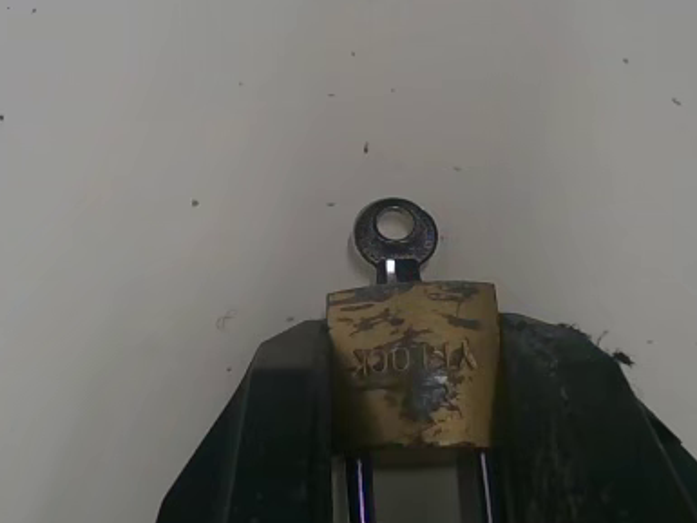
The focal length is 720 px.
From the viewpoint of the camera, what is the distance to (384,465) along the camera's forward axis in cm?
9.2

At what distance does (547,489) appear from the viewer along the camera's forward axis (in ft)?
0.24

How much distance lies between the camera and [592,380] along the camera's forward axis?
0.07 m

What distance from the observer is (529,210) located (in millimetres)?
114

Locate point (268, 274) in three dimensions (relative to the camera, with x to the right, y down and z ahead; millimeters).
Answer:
(-12, 2, 111)

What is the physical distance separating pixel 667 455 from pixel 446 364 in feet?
0.10

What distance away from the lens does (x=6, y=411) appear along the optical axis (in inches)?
4.03

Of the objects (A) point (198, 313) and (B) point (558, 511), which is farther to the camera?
(A) point (198, 313)

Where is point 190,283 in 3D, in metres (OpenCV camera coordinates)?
(-0.024, 0.003, 0.111)

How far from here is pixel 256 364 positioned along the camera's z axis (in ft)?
0.26

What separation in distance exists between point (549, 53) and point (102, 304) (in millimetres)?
88

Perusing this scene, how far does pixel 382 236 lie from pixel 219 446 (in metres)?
0.05

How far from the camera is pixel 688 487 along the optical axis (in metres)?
0.06

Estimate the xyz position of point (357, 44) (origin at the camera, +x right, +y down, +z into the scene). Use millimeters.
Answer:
(2, -39, 130)

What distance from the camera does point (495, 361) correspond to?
9.0cm

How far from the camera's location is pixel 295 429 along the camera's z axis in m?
0.07

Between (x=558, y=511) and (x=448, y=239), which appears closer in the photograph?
(x=558, y=511)

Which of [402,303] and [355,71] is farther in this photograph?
[355,71]

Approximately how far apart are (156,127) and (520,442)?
8.0 cm
